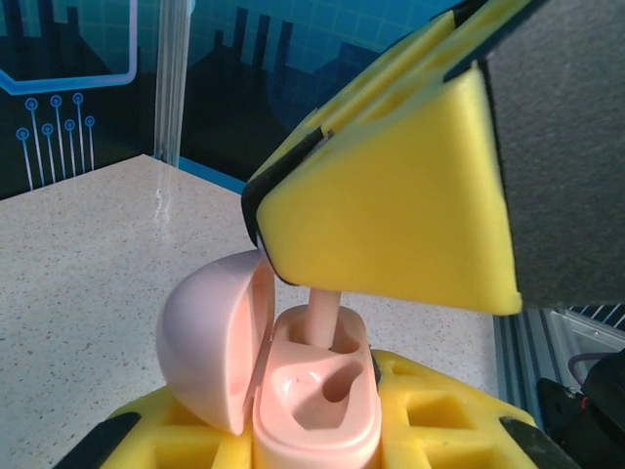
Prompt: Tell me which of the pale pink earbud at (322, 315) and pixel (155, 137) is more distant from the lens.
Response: pixel (155, 137)

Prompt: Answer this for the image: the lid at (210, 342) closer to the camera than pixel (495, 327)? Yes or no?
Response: yes

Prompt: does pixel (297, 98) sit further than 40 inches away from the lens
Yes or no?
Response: no

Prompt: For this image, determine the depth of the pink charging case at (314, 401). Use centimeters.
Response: ~6.6 centimeters

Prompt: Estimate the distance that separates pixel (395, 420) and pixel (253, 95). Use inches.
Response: ~28.1 inches

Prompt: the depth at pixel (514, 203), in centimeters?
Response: ~5.0 centimeters

